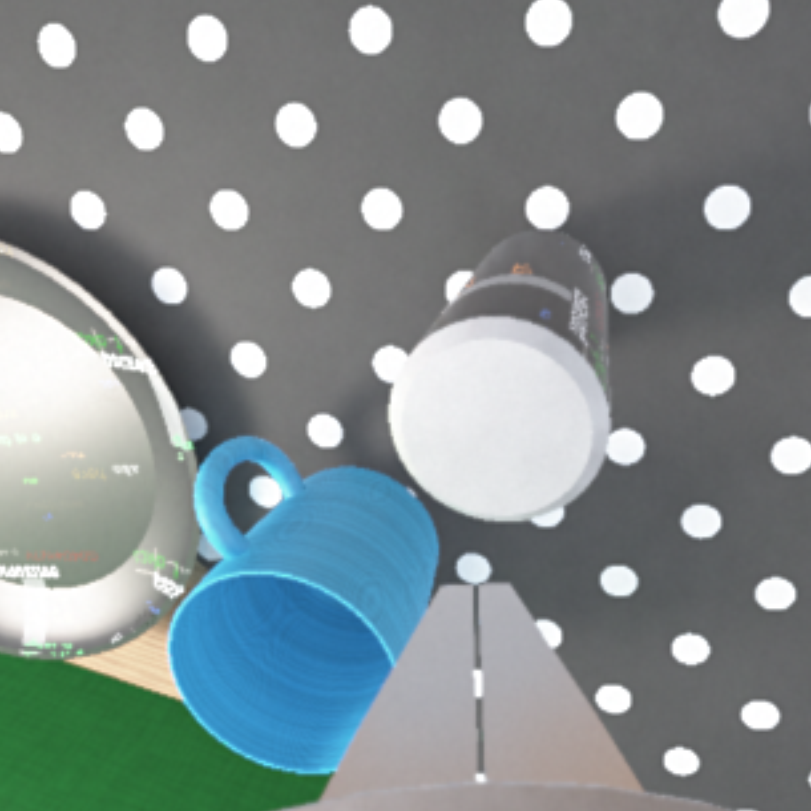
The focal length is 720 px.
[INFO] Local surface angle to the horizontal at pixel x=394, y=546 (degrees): 86
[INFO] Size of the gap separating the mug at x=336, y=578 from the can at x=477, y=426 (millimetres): 80
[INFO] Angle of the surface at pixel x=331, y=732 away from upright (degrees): 2
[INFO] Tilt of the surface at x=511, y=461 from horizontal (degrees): 0
